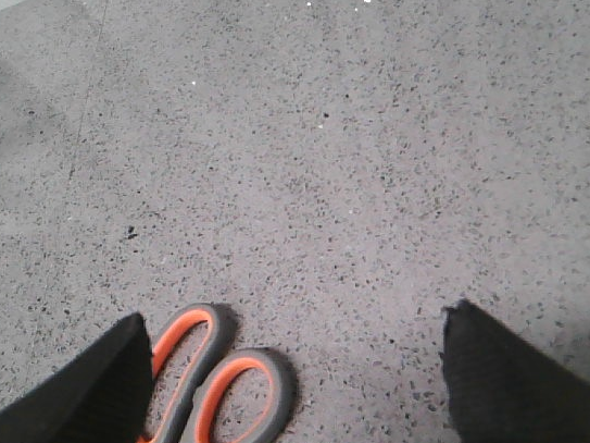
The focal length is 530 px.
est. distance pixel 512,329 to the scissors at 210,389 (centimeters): 13
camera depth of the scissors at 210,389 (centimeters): 24
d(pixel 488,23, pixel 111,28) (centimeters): 30
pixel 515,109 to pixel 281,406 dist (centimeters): 18
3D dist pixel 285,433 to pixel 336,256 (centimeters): 8
